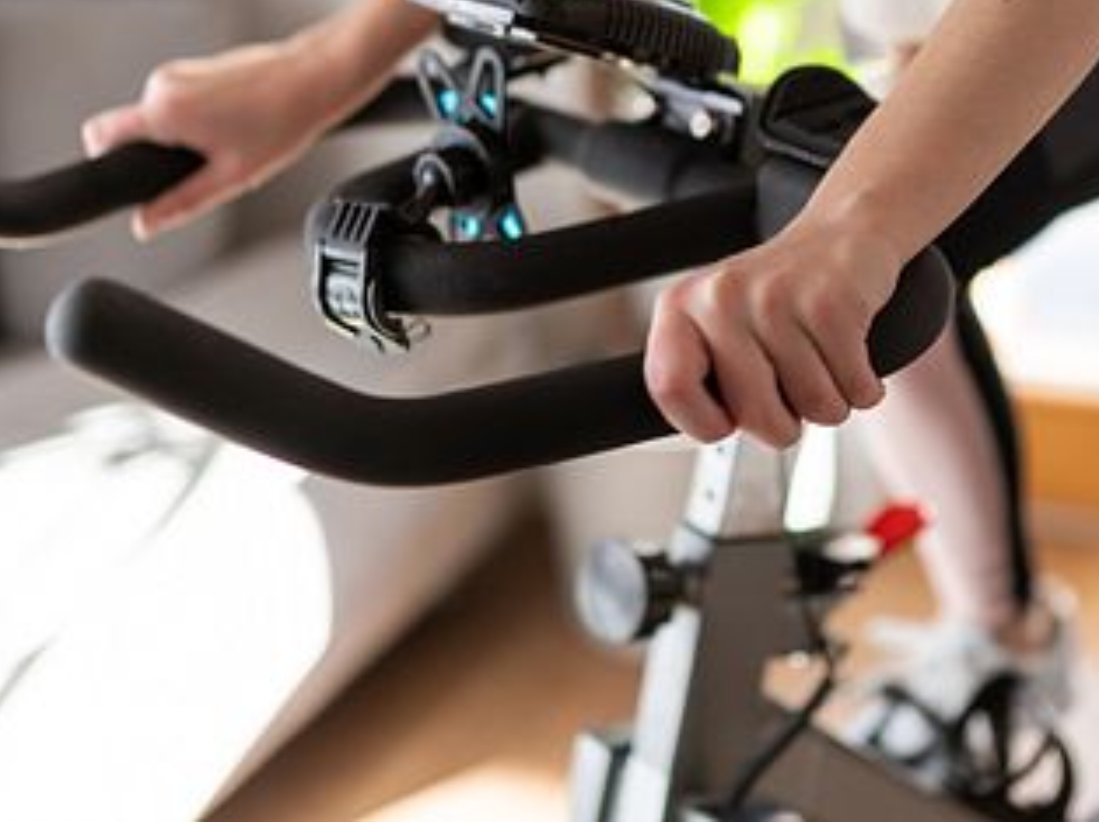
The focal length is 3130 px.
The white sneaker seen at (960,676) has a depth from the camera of 175 cm.
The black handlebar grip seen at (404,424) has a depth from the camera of 102 cm.
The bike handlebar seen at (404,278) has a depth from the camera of 112 cm.
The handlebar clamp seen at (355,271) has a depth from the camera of 113 cm.
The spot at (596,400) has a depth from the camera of 103 cm.
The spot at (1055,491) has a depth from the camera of 248 cm.
